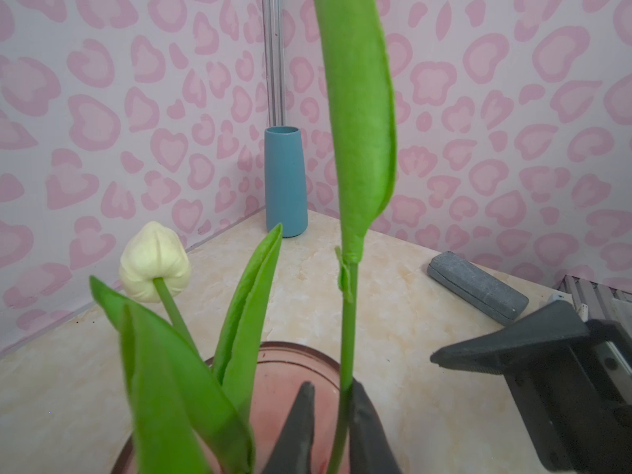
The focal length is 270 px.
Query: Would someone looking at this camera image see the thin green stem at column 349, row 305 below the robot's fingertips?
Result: no
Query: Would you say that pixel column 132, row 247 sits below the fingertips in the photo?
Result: no
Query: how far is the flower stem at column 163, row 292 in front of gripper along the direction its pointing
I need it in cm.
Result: 5.4
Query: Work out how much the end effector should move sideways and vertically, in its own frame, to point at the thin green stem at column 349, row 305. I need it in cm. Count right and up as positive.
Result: (0.7, 3.0)
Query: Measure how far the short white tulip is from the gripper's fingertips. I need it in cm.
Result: 11.1
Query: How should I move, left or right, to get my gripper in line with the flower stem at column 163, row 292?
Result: left
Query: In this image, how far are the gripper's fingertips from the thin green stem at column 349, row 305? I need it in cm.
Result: 3.2
